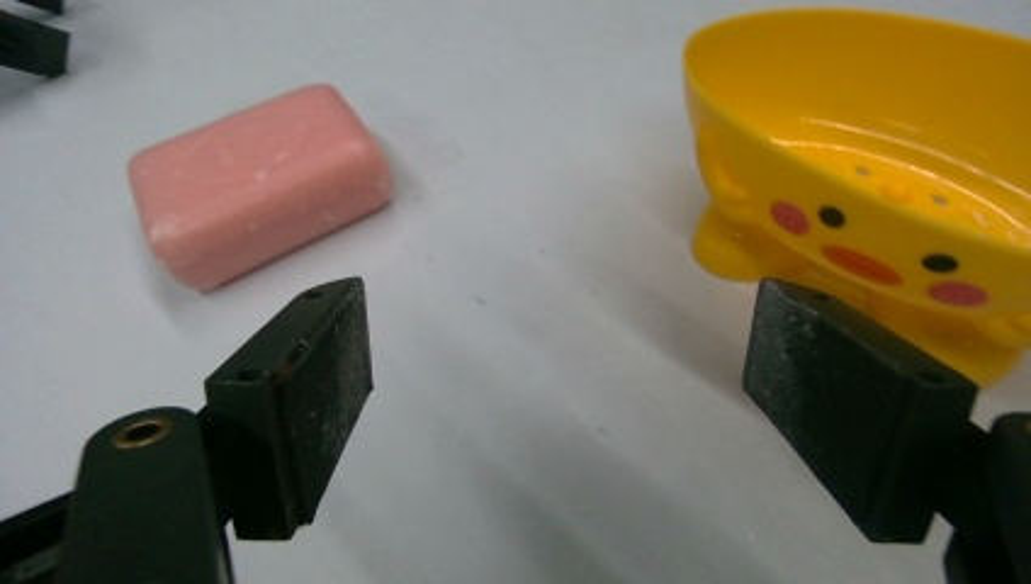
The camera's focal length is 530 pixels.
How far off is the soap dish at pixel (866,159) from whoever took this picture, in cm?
It's roughly 15.5 cm from the lens.
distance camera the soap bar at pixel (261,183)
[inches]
6.5 in or so.
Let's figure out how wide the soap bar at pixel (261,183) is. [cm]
Close to 7.3 cm.
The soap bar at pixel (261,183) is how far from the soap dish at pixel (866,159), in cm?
approx 18.3 cm
